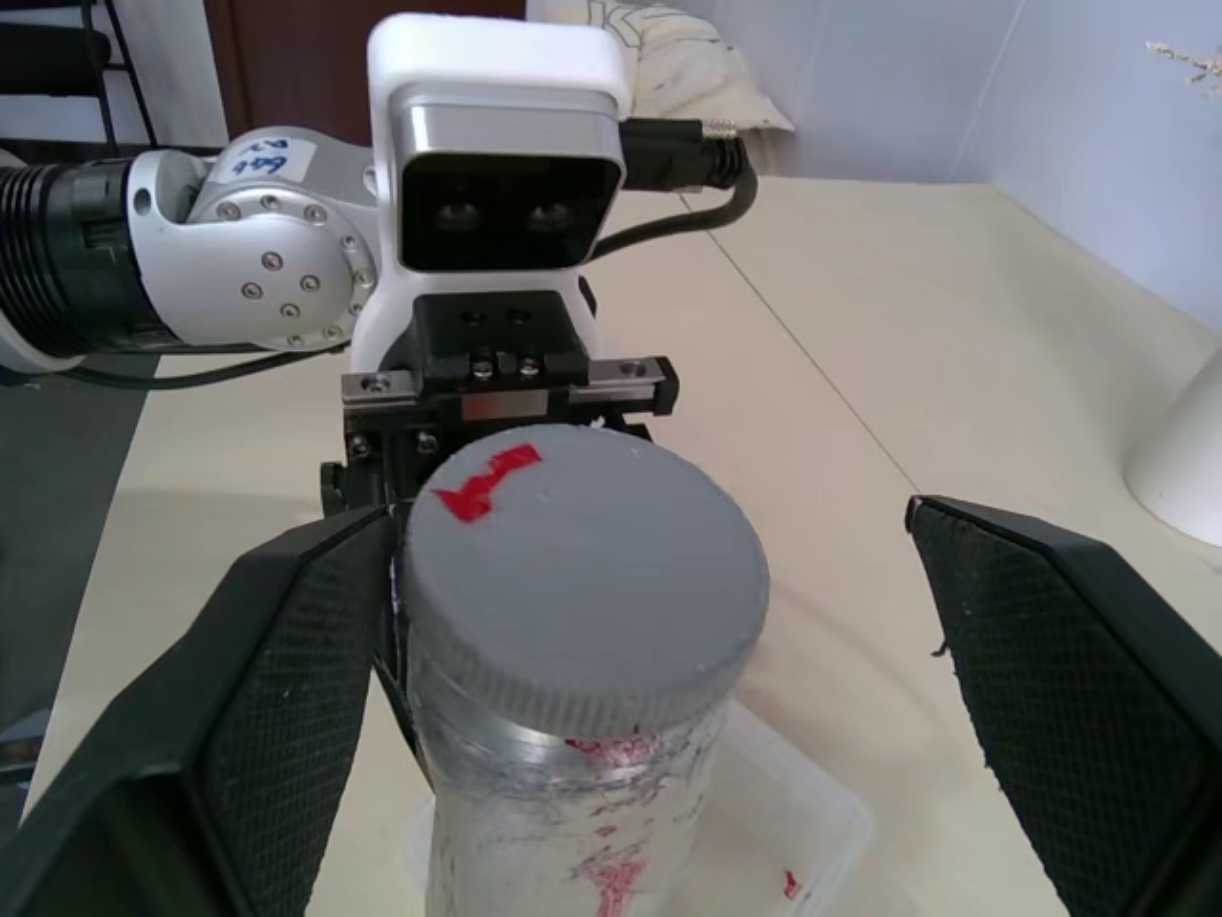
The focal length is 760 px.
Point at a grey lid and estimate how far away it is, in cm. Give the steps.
Location: (583, 575)
Edge pixels: (405, 581), (768, 581)
Apparent size = 768 − 405 = 363 px
True size ≈ 4.5 cm
Depth = focal length × true size / apparent size = 760 × 4.5 / 363 = 9.4 cm
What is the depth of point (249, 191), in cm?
20.7
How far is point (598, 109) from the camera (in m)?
0.134
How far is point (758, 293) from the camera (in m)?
0.581
